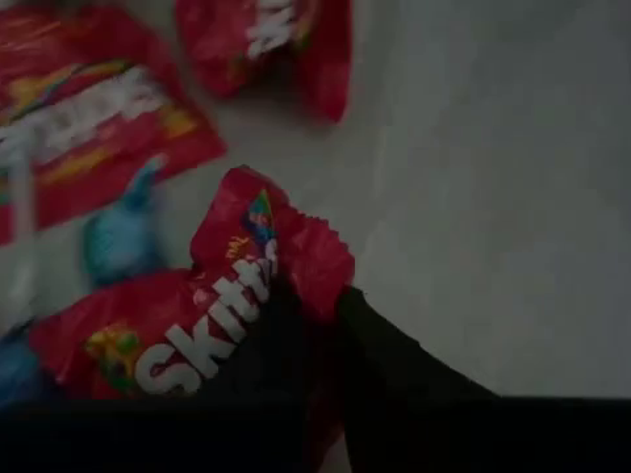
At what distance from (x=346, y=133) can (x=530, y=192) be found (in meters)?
0.05

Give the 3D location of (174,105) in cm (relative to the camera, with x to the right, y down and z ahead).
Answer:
(-3.6, -3.3, 10.5)

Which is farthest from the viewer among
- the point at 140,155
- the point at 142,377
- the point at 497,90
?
the point at 497,90

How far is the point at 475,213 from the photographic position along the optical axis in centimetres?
11.3

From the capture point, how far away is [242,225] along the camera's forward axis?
0.294ft

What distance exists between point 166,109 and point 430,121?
0.231 feet

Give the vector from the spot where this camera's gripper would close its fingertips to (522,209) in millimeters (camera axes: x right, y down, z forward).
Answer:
(52, -27, 7)

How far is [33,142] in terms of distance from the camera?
94mm

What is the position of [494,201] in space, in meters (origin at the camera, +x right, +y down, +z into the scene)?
(0.047, -0.009, 0.115)

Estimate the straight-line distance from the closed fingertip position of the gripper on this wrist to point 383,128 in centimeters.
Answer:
5.2

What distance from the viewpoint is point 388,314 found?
3.88 inches

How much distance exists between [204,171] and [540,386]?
0.306ft

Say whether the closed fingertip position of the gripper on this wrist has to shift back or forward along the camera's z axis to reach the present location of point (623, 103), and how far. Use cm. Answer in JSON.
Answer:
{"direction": "forward", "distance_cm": 2.7}

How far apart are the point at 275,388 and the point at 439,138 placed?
0.09 meters

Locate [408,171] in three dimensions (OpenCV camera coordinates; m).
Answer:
(0.024, -0.017, 0.113)

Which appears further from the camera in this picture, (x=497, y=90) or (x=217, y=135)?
(x=497, y=90)

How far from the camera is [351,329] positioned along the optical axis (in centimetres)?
8.3

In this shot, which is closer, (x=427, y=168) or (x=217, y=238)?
(x=217, y=238)

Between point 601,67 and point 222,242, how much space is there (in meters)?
0.13

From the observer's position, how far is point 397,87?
0.12m

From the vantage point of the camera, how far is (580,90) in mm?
135

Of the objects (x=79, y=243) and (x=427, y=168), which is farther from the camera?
(x=427, y=168)

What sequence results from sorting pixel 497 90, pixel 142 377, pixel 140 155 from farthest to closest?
pixel 497 90
pixel 140 155
pixel 142 377

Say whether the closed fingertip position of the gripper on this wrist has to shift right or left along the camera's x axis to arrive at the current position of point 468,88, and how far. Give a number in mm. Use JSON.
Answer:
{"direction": "right", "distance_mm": 42}

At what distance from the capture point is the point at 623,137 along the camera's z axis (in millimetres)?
132

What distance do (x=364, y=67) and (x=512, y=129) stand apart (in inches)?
1.78

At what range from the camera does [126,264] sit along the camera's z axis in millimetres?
89
